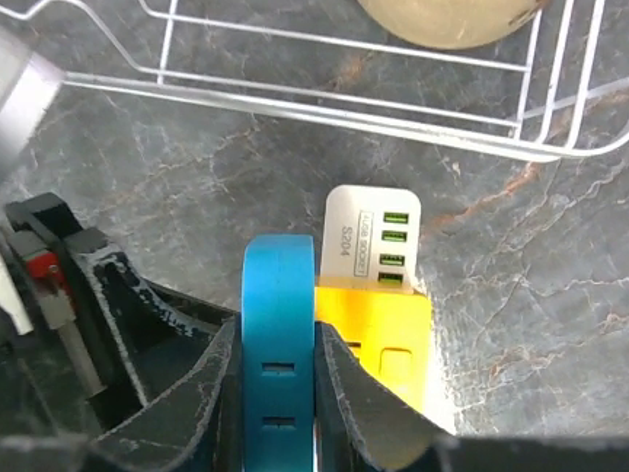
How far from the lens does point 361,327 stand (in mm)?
236

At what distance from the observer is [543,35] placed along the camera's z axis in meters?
0.317

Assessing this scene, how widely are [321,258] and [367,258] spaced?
0.079ft

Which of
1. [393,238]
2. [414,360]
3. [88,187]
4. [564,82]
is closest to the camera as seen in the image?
[414,360]

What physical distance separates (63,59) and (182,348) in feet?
0.802

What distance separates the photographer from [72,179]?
13.35 inches

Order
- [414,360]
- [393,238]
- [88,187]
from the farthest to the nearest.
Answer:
1. [88,187]
2. [393,238]
3. [414,360]

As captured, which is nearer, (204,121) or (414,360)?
(414,360)

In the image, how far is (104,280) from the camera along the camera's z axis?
5.73 inches

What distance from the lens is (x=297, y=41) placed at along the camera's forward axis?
0.329 meters

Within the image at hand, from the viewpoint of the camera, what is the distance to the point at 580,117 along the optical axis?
0.789 ft

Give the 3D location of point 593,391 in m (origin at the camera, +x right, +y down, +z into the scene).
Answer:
(0.153, 0.086, 0.316)

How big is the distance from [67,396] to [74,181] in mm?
218

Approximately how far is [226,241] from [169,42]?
0.121m

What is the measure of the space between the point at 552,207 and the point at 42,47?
12.30 inches

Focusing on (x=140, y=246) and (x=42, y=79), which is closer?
(x=42, y=79)

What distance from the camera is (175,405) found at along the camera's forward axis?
0.090 meters

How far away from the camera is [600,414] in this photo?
316 mm

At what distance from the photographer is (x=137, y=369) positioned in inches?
6.12

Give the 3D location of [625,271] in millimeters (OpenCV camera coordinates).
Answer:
(169, 20, 315)

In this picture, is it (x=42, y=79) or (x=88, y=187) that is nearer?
(x=42, y=79)

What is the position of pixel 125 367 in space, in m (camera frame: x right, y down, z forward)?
(-0.053, 0.037, 0.156)
